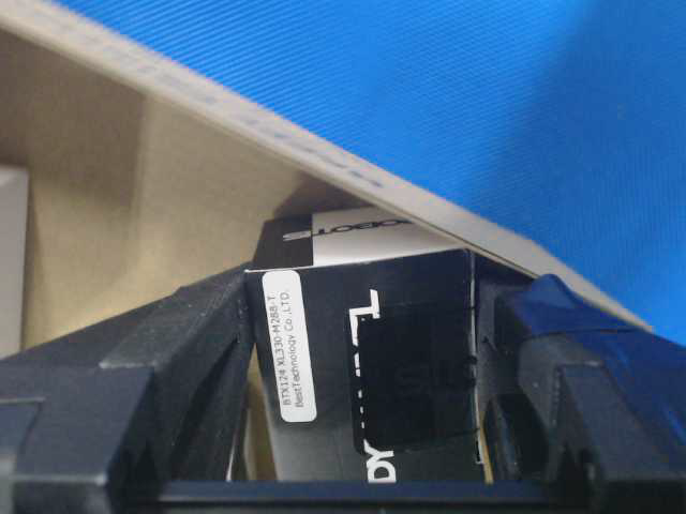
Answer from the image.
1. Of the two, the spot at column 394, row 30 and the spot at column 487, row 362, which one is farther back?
the spot at column 394, row 30
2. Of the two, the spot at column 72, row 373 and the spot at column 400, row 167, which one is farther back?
the spot at column 400, row 167
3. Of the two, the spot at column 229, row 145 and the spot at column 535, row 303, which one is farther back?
the spot at column 229, row 145
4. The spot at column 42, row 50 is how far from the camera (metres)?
0.179 meters
